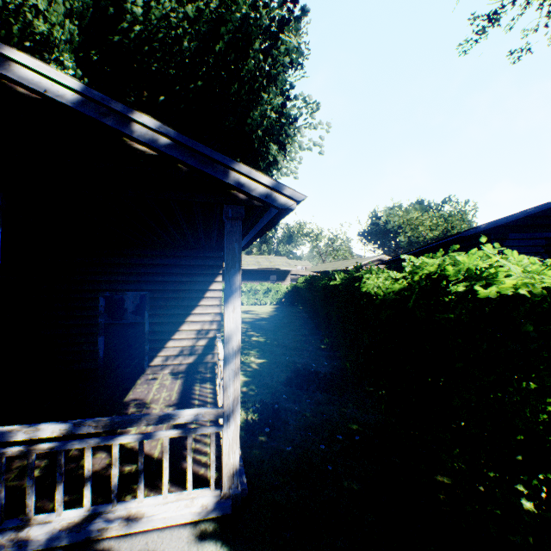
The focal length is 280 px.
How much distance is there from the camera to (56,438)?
4.49m

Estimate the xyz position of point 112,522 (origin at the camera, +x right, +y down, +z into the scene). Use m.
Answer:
(-1.70, 2.57, 2.87)

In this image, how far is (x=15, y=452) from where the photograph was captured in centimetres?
278

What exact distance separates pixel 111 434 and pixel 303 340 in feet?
29.2

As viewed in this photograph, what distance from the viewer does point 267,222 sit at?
11.8 feet

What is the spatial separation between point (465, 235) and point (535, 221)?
2568mm

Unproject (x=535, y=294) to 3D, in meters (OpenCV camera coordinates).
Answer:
(1.90, 0.14, 2.01)

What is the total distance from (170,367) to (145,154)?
6.32 metres

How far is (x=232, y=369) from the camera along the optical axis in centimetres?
324

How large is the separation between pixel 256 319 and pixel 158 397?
12.9 meters

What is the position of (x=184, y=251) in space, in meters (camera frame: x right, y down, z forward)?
(-2.61, -0.68, 7.91)

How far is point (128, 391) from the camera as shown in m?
6.41

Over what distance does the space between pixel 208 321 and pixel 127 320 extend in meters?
11.1

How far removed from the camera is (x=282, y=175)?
23.3 m

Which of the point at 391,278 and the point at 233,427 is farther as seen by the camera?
the point at 391,278

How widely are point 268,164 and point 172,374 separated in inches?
532

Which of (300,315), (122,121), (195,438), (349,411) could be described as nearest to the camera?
(122,121)

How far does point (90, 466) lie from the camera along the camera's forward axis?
2.96m

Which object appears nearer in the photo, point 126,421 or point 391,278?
point 126,421

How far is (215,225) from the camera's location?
4523 millimetres

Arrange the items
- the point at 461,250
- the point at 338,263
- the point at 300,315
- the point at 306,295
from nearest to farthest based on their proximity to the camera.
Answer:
1. the point at 461,250
2. the point at 306,295
3. the point at 300,315
4. the point at 338,263

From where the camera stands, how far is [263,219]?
12.4ft
